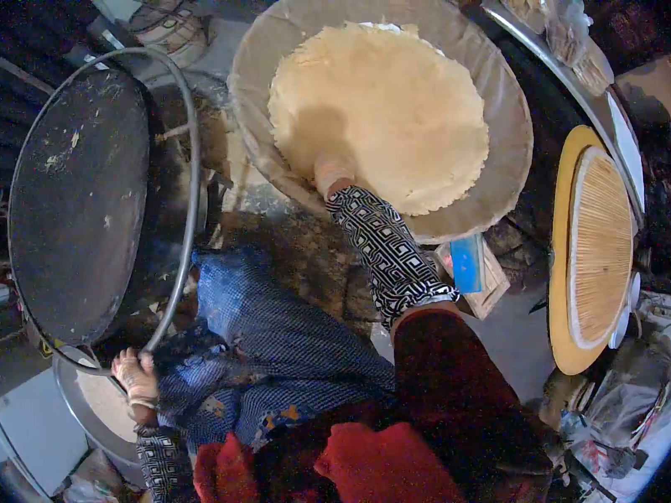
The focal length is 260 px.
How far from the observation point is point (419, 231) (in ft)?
1.814

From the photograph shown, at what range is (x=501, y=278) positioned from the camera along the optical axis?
1.985ft

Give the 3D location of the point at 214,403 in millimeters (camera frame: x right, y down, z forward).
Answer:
(-233, 299, 399)

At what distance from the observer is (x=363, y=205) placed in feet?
1.295

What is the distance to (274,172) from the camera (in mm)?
438

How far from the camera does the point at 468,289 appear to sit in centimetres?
57.5

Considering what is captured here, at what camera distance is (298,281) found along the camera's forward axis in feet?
2.774

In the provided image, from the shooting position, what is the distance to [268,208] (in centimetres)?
86.6

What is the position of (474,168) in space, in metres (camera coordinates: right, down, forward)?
(0.372, -0.218, 0.589)

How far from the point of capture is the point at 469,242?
1.861ft

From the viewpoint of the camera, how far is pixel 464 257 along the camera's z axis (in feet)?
1.868

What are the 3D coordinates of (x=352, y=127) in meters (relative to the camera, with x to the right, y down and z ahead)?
(0.043, -0.299, 0.571)
